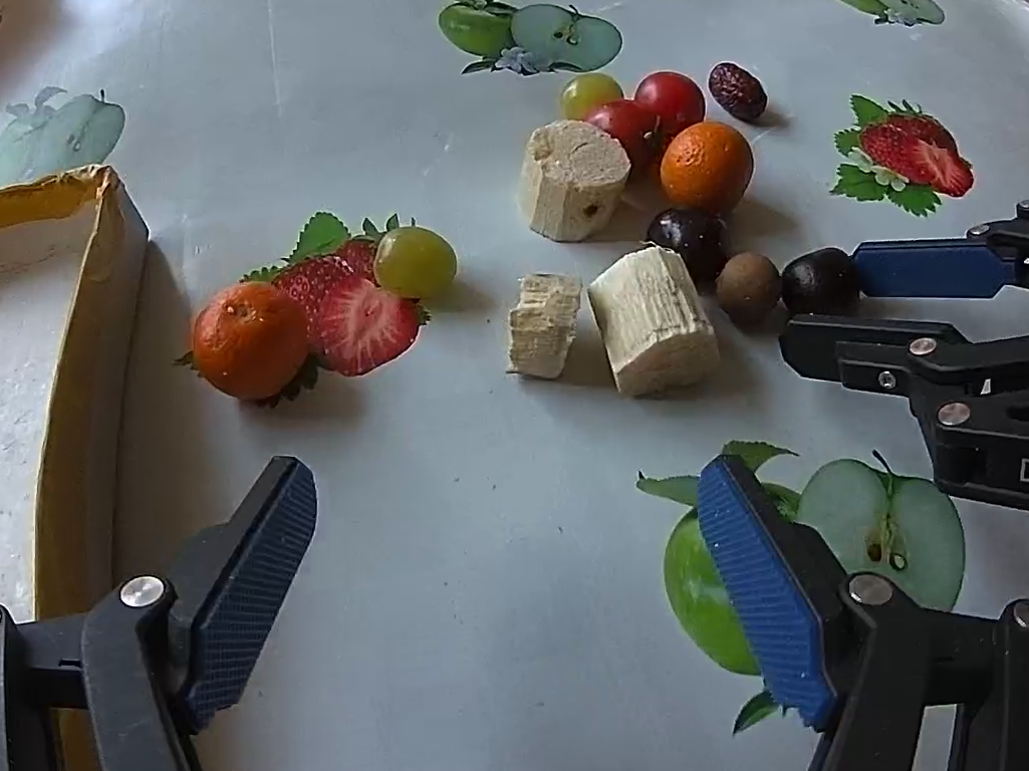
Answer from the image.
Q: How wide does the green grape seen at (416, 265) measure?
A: 26 mm wide.
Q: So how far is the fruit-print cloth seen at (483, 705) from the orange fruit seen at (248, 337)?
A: Roughly 117 mm.
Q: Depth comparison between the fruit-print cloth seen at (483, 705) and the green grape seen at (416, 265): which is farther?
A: The green grape is further away.
